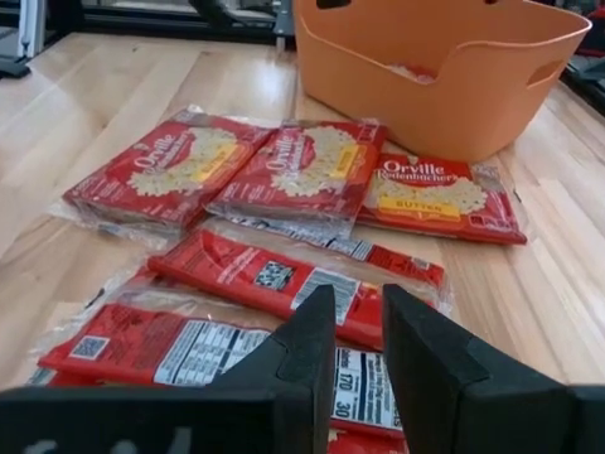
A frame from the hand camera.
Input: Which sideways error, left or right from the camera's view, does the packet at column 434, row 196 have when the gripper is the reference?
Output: right
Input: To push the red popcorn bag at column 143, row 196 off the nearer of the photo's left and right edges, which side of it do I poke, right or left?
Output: right
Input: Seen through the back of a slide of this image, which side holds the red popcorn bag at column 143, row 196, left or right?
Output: right
